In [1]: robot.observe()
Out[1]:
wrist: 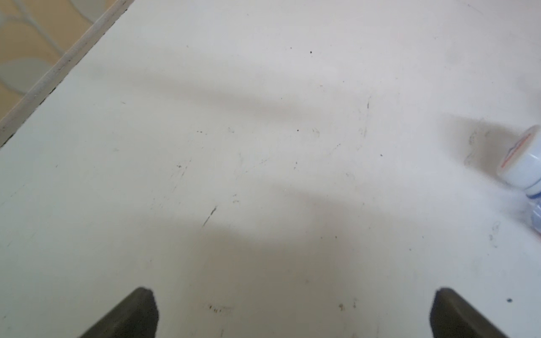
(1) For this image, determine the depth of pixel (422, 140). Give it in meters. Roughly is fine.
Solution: 0.18 metres.
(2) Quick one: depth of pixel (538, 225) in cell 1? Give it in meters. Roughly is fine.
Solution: 0.14 metres.
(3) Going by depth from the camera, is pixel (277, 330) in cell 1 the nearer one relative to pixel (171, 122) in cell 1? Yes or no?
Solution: Yes.
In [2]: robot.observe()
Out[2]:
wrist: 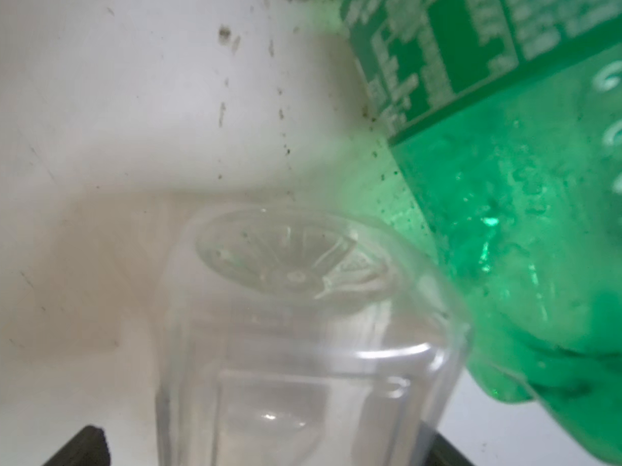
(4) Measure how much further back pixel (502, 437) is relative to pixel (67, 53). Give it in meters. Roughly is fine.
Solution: 0.06 metres.
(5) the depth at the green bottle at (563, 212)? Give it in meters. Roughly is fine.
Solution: 0.06 metres.
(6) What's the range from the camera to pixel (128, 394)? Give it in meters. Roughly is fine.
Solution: 0.12 metres.
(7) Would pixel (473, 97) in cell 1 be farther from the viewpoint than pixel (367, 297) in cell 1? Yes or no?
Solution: Yes.
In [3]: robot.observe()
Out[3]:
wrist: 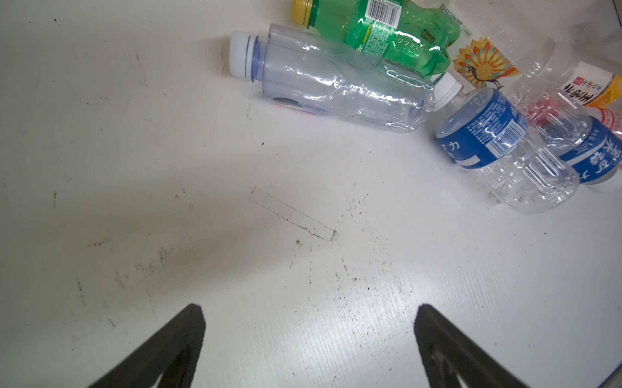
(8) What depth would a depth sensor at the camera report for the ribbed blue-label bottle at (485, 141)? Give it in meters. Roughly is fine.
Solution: 0.20 metres.
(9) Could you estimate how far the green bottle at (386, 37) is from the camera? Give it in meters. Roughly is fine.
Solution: 0.19 metres.
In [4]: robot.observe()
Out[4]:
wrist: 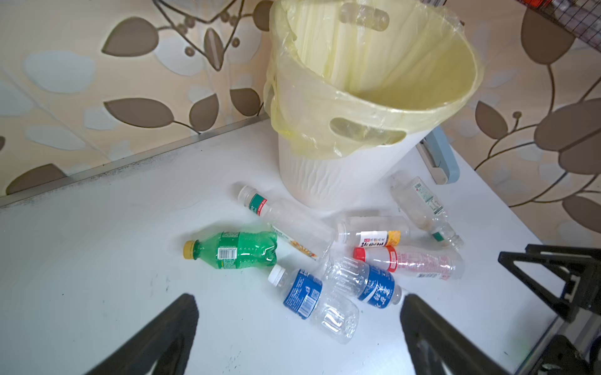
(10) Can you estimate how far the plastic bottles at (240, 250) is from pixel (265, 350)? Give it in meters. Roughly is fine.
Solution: 0.16 metres.
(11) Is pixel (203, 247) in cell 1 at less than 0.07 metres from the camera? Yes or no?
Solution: No.
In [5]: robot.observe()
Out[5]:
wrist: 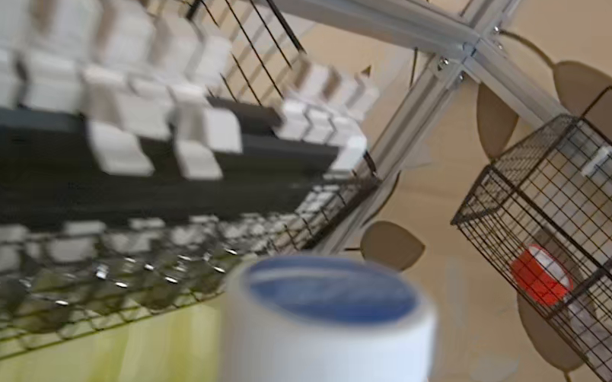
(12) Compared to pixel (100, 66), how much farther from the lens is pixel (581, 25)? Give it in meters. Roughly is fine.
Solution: 0.40 metres.
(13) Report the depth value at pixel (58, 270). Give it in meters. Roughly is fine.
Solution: 0.17 metres.
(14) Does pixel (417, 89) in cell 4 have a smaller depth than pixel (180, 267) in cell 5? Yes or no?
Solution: No.
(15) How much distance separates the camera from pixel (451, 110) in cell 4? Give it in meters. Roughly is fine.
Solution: 0.22 metres.
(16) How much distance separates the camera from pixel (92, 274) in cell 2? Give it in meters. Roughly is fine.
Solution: 0.10 metres.
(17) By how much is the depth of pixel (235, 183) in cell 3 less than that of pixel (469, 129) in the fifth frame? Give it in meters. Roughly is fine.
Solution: 0.41 metres.
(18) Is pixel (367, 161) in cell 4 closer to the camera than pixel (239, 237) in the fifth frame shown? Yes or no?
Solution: No.
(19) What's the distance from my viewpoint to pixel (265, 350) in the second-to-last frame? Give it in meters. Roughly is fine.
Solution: 0.35 metres.
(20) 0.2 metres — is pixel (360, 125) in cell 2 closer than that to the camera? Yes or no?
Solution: Yes.
